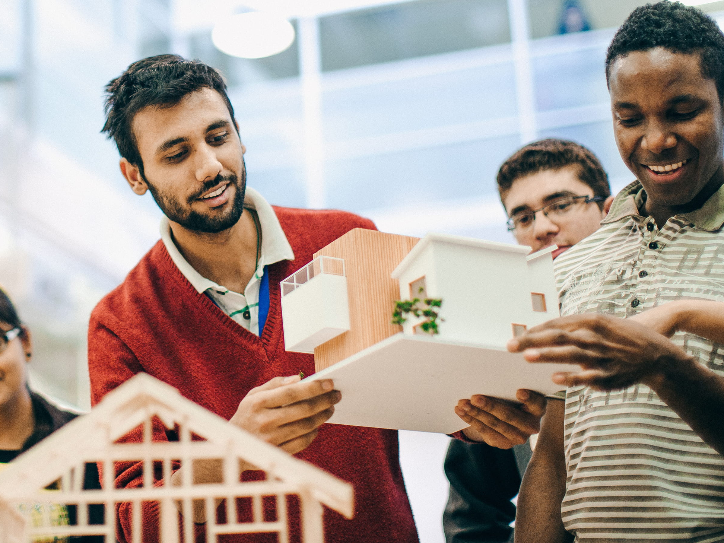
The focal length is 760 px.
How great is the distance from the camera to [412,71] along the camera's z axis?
38.9ft

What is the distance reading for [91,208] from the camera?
9.63 metres

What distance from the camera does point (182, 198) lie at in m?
2.89

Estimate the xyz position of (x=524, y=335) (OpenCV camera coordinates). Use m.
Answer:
(0.38, 0.15, 1.78)

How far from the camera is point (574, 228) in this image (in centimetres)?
340

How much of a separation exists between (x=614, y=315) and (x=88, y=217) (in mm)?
8388

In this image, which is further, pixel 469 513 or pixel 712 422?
pixel 469 513

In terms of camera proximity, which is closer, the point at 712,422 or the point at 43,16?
the point at 712,422

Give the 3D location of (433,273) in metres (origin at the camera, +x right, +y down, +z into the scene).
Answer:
(0.19, 0.00, 2.03)

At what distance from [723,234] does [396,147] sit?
31.3ft

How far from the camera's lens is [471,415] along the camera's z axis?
7.58 ft

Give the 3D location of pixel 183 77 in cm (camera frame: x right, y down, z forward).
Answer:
(-68, -75, 293)

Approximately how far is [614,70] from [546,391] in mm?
988

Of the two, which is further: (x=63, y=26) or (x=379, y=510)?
(x=63, y=26)

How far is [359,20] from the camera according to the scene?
40.8 ft

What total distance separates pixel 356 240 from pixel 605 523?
1.06 meters

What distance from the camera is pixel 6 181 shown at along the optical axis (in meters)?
7.67

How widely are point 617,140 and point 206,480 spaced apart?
1626mm

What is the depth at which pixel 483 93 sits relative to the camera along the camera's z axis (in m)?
11.5

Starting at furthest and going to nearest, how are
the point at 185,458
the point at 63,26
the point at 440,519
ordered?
the point at 63,26, the point at 440,519, the point at 185,458

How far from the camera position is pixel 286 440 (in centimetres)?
225

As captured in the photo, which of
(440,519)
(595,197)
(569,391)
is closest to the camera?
(569,391)

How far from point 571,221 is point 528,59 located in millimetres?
8687
